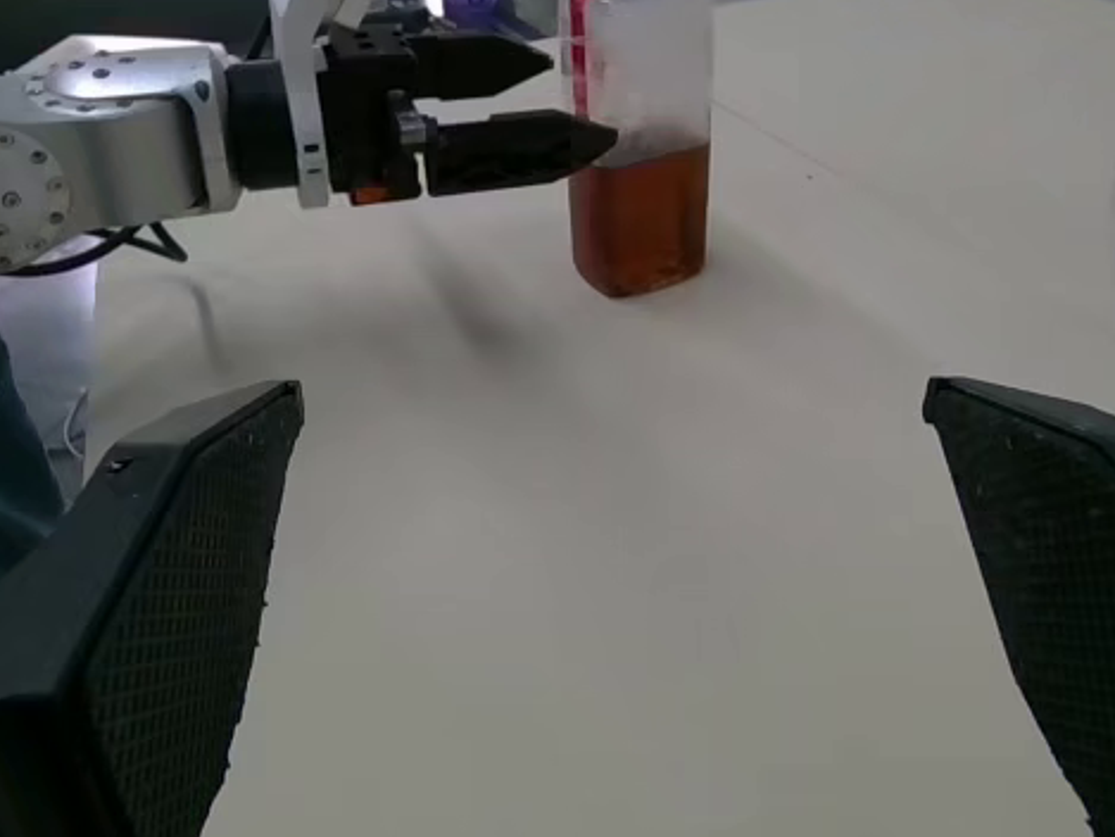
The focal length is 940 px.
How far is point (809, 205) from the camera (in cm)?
46.9
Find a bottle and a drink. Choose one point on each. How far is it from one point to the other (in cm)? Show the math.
Bottle: pixel (635, 17), depth ≈ 35.1 cm
Drink: pixel (635, 215), depth ≈ 39.7 cm
Offset across the image ≈ 7.0 cm
Depth offset = 39.7 − 35.1 = 4.6 cm
Distance = √(offset across the image² + depth offset²) = √(7.0² + 4.6²) = 8.4 cm
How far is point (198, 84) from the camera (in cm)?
33.0
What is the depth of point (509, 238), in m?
0.462
